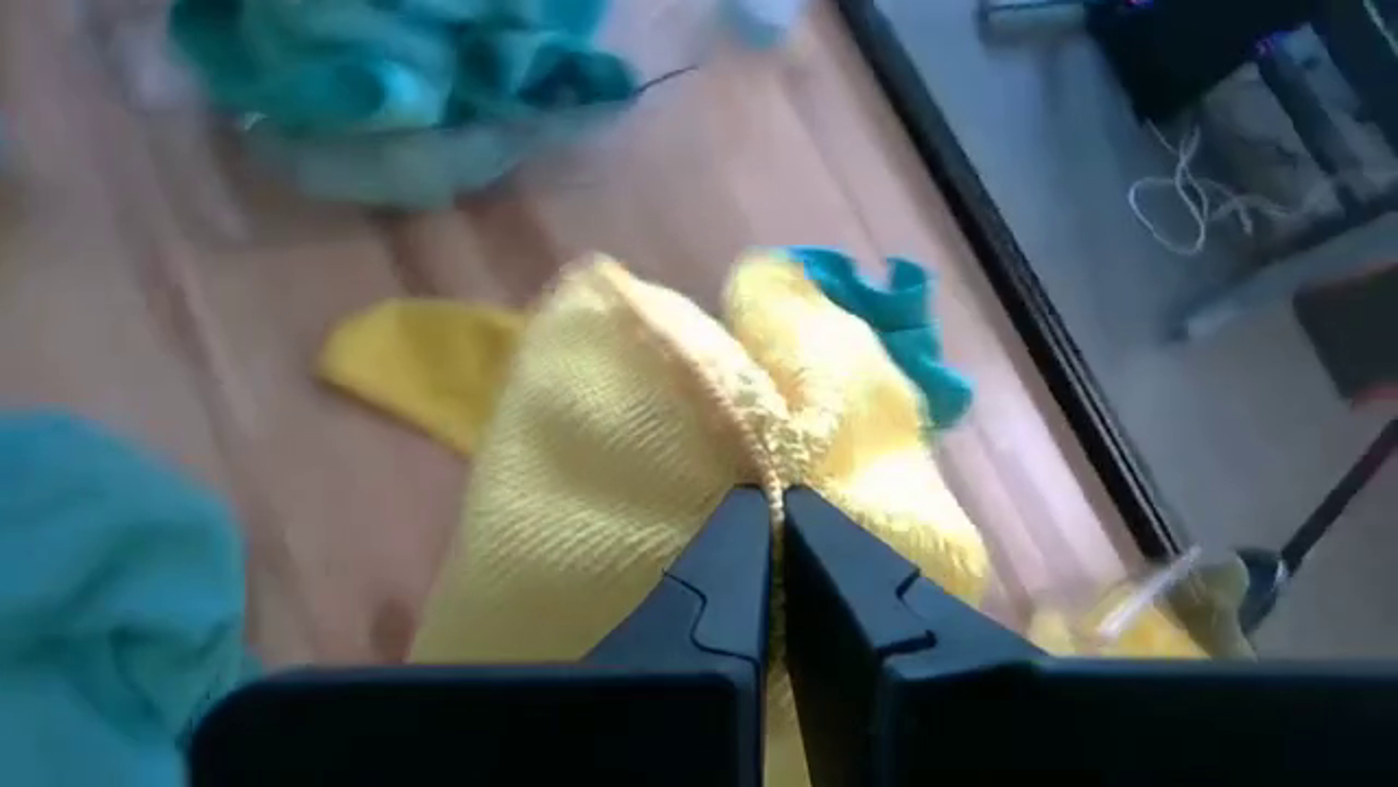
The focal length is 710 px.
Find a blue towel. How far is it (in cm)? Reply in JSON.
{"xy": [123, 652], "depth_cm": 24.8}
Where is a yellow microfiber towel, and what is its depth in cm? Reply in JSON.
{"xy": [420, 353], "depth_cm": 34.3}
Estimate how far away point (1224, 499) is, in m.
2.074
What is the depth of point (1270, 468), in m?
2.226
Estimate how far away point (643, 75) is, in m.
0.476
